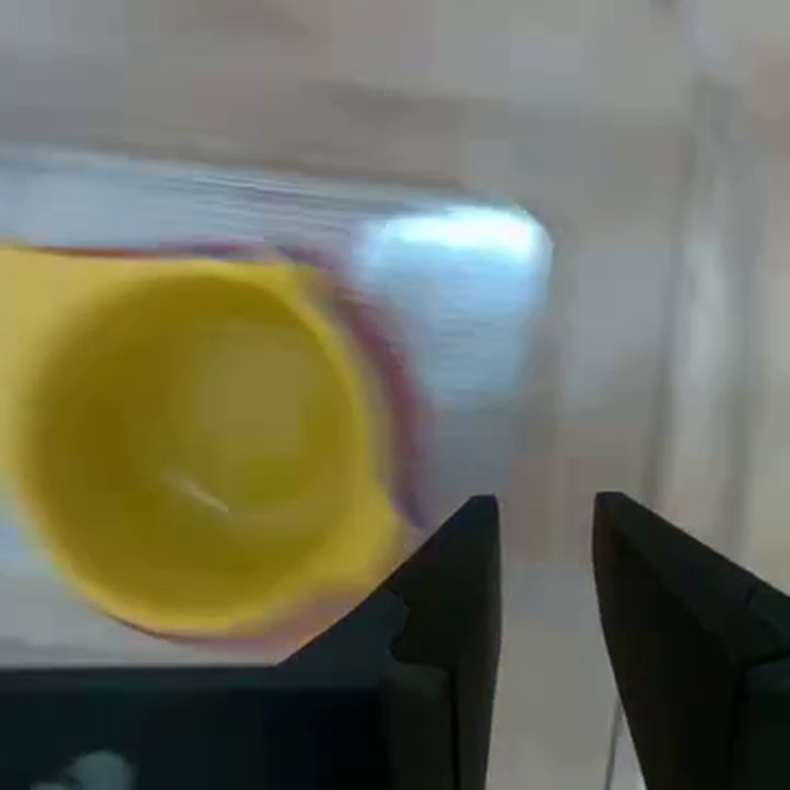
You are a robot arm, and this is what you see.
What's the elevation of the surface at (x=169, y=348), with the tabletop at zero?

Its height is 2.6 centimetres.

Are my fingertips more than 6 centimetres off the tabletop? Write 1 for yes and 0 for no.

1

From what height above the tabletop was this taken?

It's 20.8 centimetres up.

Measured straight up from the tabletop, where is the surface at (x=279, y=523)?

Its height is 2.7 centimetres.

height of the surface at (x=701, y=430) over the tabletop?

Its height is 0.0 centimetres.

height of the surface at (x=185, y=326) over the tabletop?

Its height is 2.6 centimetres.

